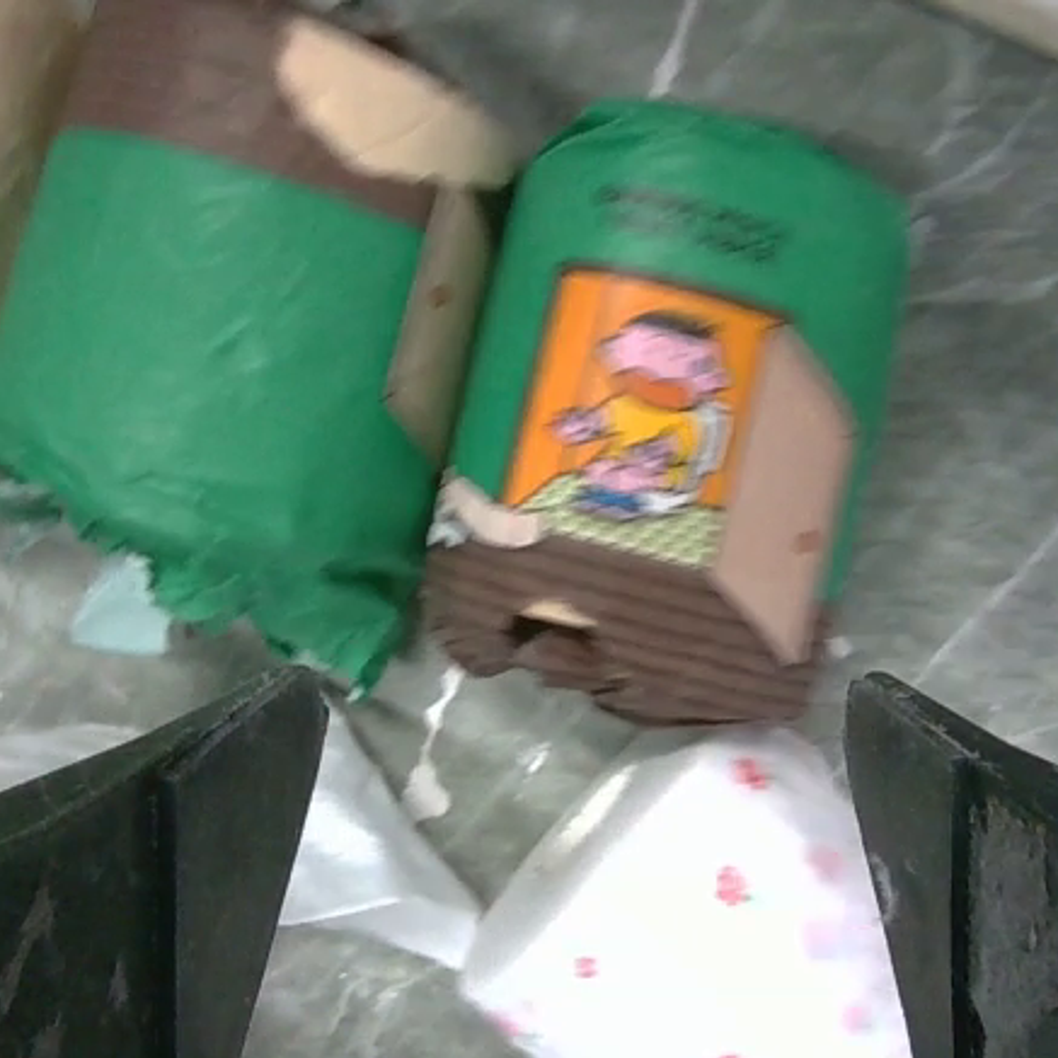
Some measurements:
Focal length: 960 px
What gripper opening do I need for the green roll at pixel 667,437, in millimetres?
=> About 95 mm
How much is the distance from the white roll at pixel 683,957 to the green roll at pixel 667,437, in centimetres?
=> About 11.3 cm
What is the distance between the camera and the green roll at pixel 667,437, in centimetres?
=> About 20.0 cm
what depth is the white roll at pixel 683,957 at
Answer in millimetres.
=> About 208 mm
